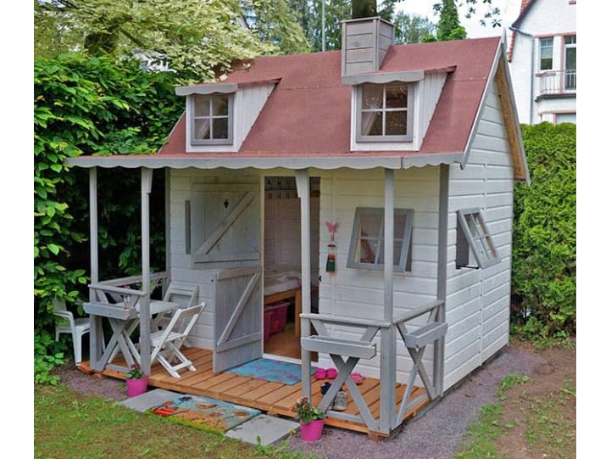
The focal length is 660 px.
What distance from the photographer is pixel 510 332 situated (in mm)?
9049

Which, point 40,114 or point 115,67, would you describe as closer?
point 40,114

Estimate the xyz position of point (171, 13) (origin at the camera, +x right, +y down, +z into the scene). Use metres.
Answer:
(-1.99, -3.21, 9.78)

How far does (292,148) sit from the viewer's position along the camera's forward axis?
697 cm

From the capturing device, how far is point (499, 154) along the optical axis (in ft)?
25.4

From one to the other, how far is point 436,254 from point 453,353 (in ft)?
3.74

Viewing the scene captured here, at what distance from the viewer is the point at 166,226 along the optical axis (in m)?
7.95

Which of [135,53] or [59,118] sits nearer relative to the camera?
[59,118]

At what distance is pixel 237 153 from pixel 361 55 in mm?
1742

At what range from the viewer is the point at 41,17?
10357 mm

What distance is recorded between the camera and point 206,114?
7593 millimetres

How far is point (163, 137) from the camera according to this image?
8343mm

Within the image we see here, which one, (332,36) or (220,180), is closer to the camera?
(220,180)

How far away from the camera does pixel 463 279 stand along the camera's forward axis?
6728 mm

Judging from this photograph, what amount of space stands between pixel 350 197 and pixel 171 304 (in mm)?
2378

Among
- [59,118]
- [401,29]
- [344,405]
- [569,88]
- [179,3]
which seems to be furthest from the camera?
[401,29]

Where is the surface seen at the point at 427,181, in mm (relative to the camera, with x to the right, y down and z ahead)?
(1150, -447, 6216)

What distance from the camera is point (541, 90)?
18.8 m

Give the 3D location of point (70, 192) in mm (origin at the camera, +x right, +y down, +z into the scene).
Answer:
(-2631, -418, 7389)

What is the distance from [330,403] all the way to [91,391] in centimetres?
258

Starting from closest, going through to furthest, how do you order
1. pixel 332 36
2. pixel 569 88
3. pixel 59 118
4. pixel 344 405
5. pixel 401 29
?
pixel 344 405 < pixel 59 118 < pixel 569 88 < pixel 332 36 < pixel 401 29

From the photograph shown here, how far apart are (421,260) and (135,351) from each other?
10.1ft

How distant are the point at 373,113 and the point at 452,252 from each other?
1.57 metres
